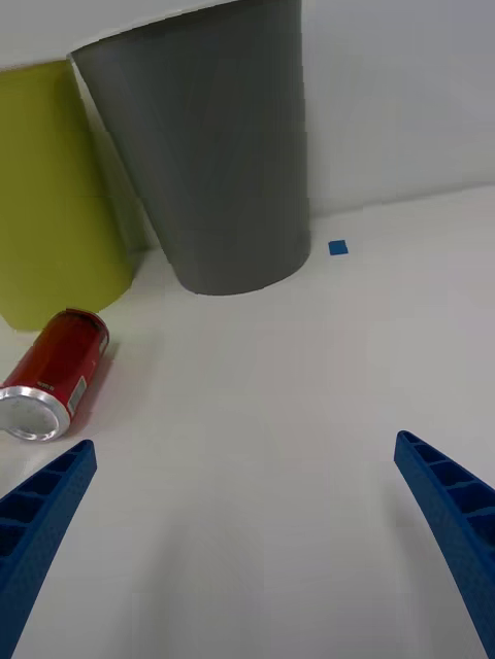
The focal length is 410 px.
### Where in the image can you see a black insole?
Not visible.

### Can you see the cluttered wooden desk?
No.

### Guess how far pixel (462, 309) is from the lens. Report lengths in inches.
12.4

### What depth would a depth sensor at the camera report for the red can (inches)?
11.0

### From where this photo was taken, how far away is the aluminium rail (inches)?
No aluminium rail visible.

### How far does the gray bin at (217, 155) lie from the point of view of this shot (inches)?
12.8

